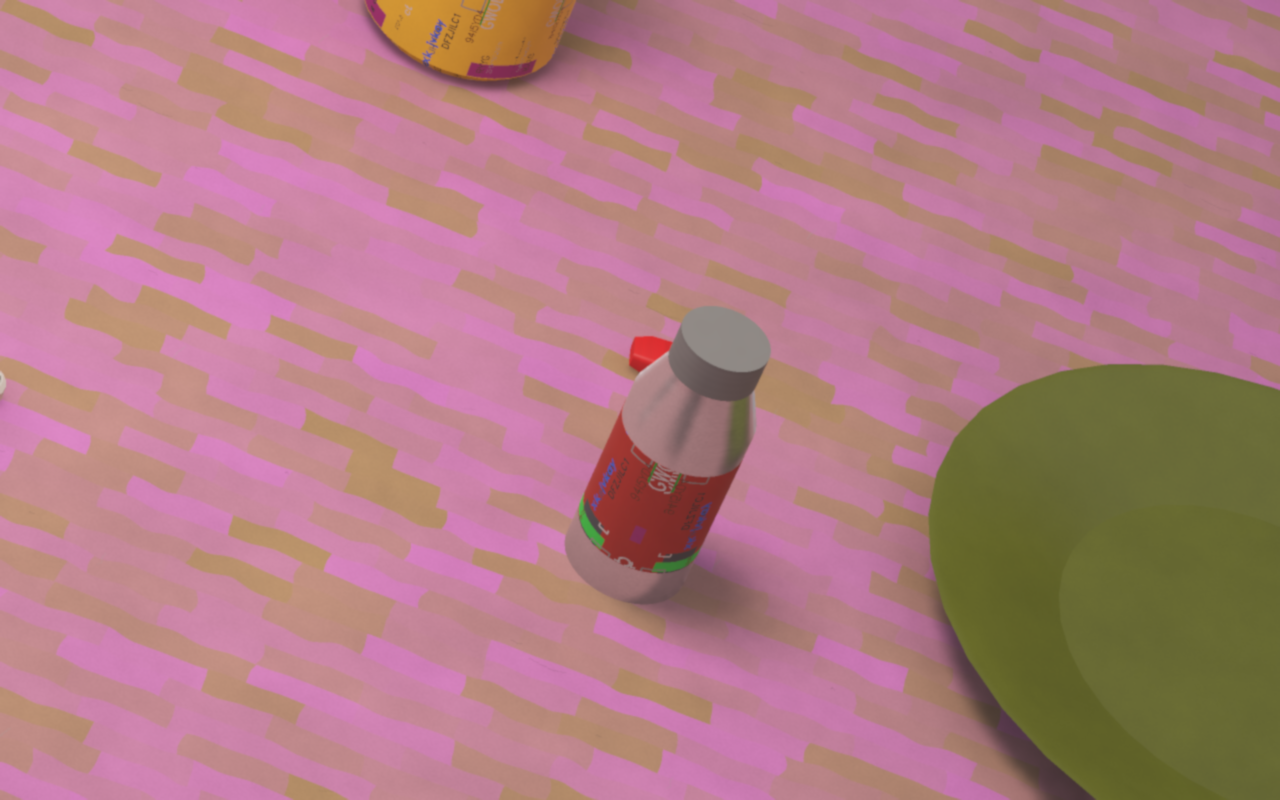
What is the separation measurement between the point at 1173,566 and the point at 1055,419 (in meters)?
0.07

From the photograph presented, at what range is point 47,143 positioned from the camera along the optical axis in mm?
1537

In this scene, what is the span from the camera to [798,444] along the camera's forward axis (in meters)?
1.55

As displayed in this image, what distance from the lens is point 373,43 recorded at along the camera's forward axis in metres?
1.64

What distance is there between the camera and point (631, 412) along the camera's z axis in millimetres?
1430

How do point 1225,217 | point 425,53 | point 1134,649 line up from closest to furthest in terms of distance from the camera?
point 1134,649 → point 425,53 → point 1225,217

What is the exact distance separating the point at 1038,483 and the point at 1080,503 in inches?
0.71

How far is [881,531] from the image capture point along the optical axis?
153.2 cm

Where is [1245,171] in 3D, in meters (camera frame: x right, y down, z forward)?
(0.238, -0.090, 1.761)

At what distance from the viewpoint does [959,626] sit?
147.8 cm

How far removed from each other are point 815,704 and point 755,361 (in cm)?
12.2

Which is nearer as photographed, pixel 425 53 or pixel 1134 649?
pixel 1134 649

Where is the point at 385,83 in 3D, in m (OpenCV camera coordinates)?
(-0.092, -0.114, 1.623)

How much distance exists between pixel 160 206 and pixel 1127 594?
0.36m

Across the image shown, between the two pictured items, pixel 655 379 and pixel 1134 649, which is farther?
pixel 1134 649

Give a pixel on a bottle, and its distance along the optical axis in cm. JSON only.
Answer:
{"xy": [670, 459], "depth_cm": 142.4}

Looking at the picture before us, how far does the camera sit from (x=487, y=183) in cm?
160.0

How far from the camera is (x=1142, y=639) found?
1530 millimetres
